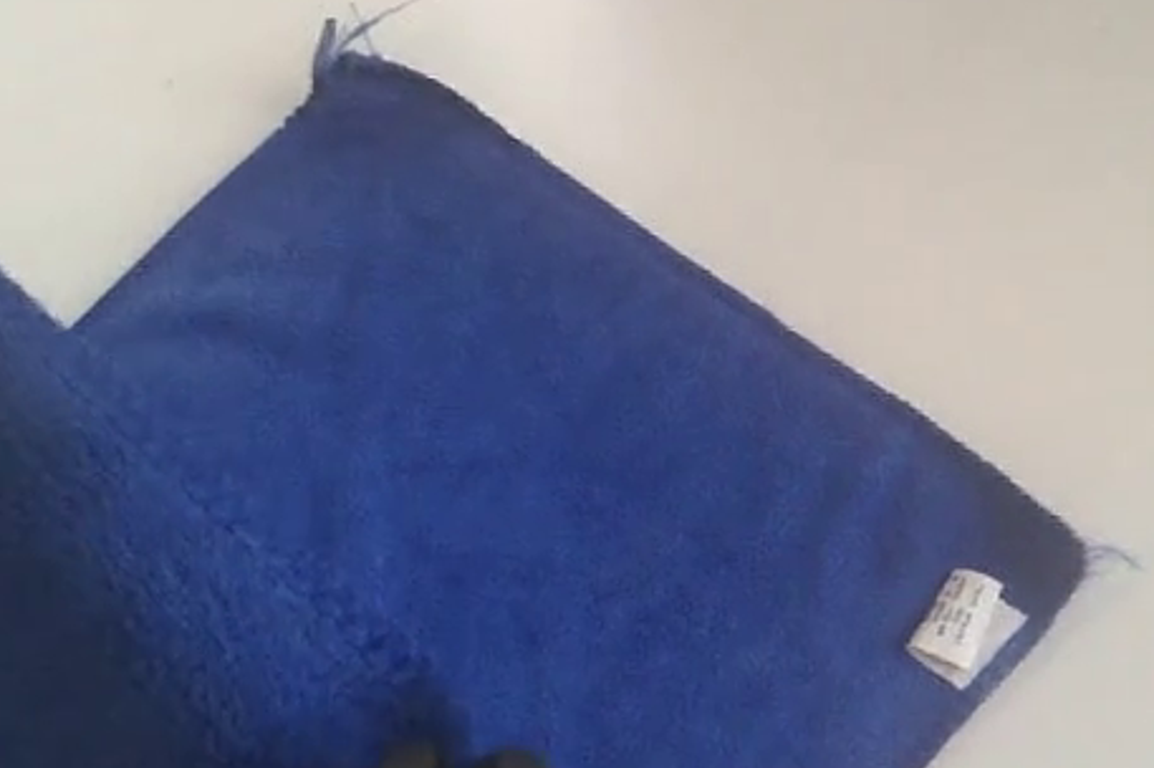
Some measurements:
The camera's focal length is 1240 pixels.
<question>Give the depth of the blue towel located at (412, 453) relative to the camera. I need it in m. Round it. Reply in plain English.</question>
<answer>From where the picture was taken, the blue towel located at (412, 453) is about 0.36 m away.</answer>
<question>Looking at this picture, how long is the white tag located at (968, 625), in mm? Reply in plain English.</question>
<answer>The longest side of the white tag located at (968, 625) is approximately 29 mm.</answer>
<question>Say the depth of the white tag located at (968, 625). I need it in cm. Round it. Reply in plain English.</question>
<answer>The camera is separated from the white tag located at (968, 625) by 32 cm.</answer>
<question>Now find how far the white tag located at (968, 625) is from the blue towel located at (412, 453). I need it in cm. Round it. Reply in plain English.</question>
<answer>The real-world distance between the blue towel located at (412, 453) and the white tag located at (968, 625) is approximately 16 cm.</answer>
